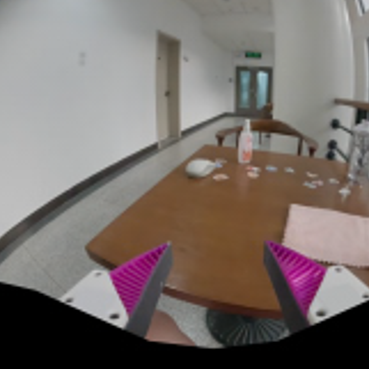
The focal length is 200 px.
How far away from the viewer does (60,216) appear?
1.62 meters

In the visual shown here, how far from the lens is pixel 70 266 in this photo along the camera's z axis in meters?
1.09

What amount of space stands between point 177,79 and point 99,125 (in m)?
2.23

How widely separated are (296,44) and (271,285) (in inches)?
74.50

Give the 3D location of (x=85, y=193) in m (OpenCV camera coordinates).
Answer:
(-1.098, 0.120, 2.028)

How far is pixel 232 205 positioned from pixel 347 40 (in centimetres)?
198.0

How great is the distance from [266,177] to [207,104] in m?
5.23

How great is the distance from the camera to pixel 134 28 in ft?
7.06

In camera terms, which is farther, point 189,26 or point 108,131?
point 189,26

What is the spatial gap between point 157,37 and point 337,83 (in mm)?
2872

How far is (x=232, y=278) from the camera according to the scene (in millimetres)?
263

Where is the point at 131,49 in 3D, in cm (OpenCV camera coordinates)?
(-82.1, -185.4, 228.1)

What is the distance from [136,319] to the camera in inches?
2.81

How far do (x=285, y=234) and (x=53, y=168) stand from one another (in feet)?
6.64

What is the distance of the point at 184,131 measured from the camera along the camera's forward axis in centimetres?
431.9

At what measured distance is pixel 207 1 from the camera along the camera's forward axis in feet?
9.90

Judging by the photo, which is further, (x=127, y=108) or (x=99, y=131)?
(x=127, y=108)

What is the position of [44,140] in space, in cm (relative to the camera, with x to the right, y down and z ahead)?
(-135.5, -36.3, 151.3)

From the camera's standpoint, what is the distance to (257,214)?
40.4 centimetres

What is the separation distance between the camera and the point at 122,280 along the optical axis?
98 mm

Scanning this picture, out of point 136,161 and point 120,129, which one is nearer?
point 120,129

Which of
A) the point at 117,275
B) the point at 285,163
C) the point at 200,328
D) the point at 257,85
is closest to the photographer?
the point at 117,275

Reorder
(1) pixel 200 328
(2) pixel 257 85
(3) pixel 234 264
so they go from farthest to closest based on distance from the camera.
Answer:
(2) pixel 257 85, (1) pixel 200 328, (3) pixel 234 264
